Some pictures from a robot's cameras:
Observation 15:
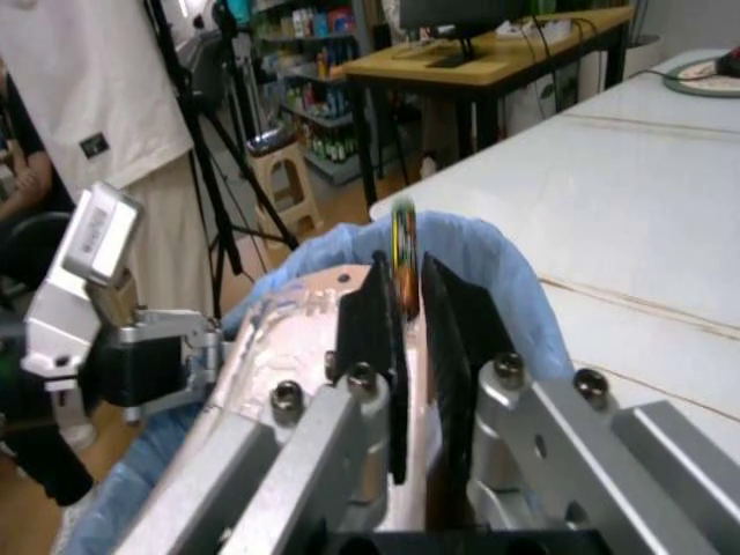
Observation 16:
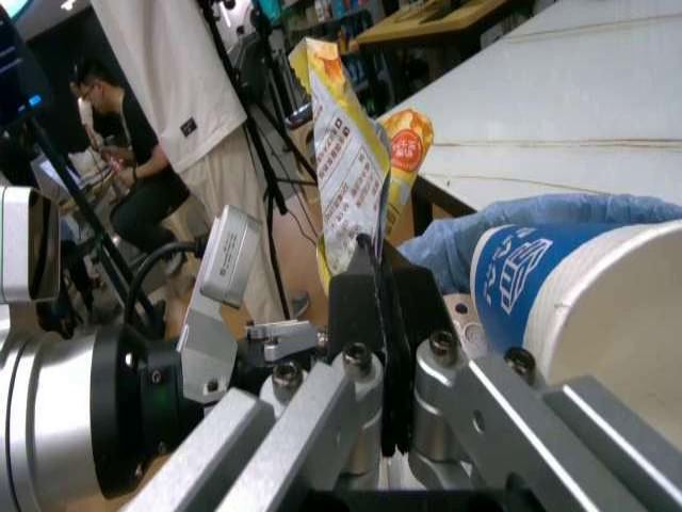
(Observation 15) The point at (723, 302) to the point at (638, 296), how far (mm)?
56mm
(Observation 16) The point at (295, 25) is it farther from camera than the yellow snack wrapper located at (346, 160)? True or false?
true
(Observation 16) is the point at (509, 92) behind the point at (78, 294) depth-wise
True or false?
false
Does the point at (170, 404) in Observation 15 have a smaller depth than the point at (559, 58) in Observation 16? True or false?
true
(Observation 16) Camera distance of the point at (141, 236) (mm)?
2151mm
